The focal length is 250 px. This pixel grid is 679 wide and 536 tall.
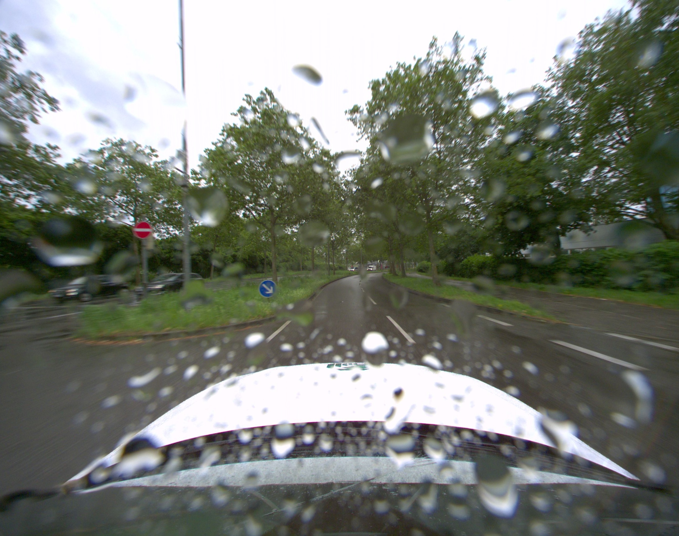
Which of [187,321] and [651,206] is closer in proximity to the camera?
[187,321]

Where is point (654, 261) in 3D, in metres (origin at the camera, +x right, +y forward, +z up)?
(14.00, 11.45, 0.22)

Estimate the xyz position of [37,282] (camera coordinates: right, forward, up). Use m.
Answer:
(-24.90, 20.60, -1.29)

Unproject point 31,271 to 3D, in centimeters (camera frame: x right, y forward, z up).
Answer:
(-2740, 2227, -43)

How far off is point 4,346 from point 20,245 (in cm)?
2209

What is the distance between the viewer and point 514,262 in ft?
77.8

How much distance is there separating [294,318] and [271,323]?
6.06 feet

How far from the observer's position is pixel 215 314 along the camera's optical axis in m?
6.93

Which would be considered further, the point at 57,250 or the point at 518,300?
the point at 57,250

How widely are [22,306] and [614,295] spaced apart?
93.1 ft

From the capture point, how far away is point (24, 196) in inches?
602

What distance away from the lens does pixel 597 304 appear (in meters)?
9.42

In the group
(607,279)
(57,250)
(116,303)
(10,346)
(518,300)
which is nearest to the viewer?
(10,346)

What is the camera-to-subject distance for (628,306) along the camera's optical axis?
29.1 feet

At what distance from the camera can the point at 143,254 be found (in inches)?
1083

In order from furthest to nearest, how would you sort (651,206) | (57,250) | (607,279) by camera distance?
(57,250)
(651,206)
(607,279)

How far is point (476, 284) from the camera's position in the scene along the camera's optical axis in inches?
773

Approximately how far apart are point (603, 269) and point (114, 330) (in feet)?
70.9

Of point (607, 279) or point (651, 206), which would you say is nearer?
point (607, 279)

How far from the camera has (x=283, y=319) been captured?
872 cm

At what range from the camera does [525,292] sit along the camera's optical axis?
44.4ft

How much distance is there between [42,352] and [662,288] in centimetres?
2146

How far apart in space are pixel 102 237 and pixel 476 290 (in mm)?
33997
